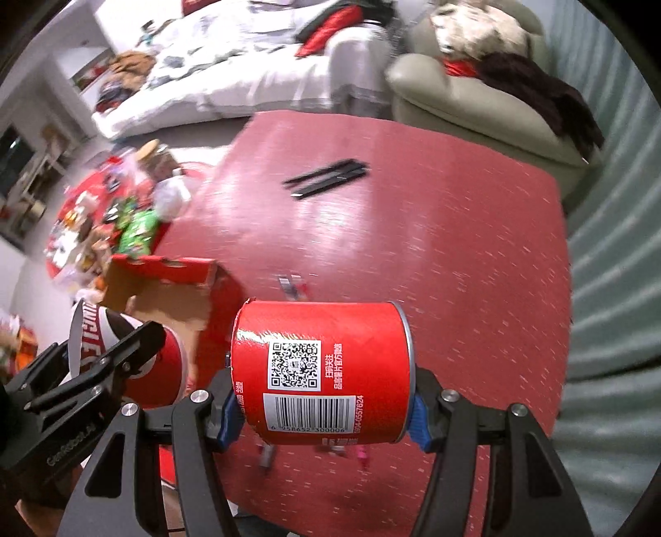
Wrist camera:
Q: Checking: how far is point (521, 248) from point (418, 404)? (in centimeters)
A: 36.5 cm
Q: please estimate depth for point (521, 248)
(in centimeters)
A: 31.1 cm
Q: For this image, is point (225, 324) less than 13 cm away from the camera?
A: no
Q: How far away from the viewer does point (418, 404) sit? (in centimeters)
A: 8.0 cm
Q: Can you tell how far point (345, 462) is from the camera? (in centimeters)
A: 24.7 cm
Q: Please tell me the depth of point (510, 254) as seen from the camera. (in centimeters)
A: 31.0 cm
